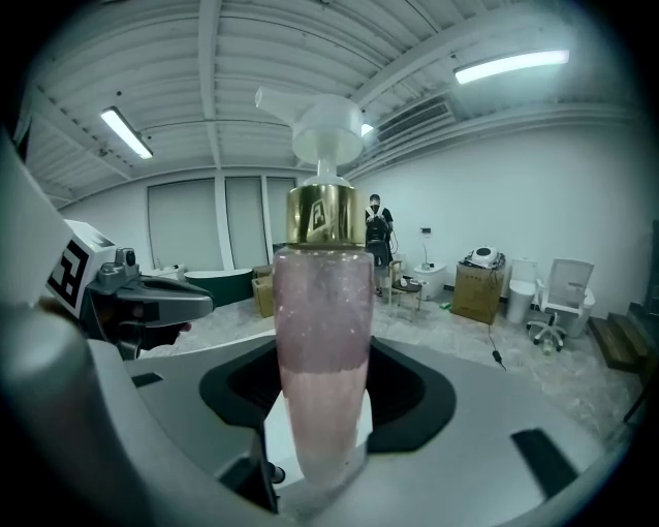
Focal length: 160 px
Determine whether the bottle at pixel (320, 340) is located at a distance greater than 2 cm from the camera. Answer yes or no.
yes
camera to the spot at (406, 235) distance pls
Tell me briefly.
The depth of the spot at (406, 235) is 298 cm.
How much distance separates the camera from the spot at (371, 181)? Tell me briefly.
The estimated depth of the spot at (371, 181) from the camera is 346 cm.
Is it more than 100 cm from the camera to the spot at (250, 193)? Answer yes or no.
yes
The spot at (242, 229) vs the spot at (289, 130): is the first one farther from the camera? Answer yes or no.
yes
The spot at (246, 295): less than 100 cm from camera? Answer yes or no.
no
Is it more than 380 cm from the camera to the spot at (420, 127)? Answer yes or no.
no
